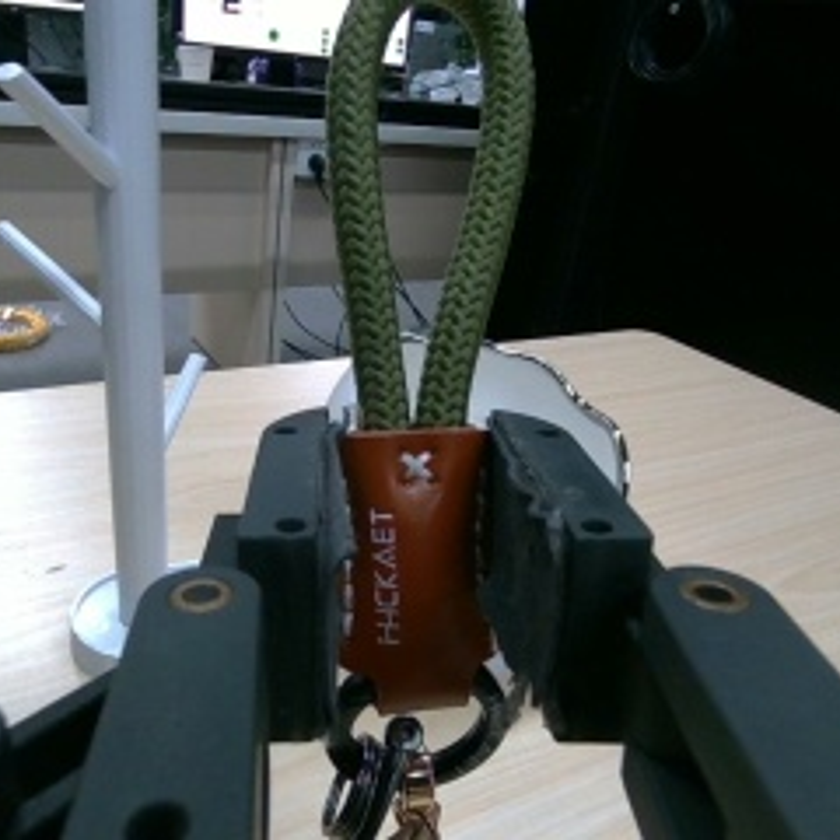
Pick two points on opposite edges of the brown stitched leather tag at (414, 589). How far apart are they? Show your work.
Actual size ≈ 3.6 cm
Edges: (409, 433), (418, 710)
Size in the image = √((418 − 409)² + (710 − 433)²) = 277 px
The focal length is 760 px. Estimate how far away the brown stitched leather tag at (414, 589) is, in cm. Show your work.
Distance from the camera = focal length × actual size / size in the image = 760 × 3.6 / 277 = 9.9 cm
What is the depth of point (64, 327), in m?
2.218
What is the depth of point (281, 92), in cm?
141.7
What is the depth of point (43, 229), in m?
1.448
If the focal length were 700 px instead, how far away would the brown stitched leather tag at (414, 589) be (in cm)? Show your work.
Distance from the camera = focal length × actual size / size in the image = 700 × 3.6 / 277 = 9.1 cm
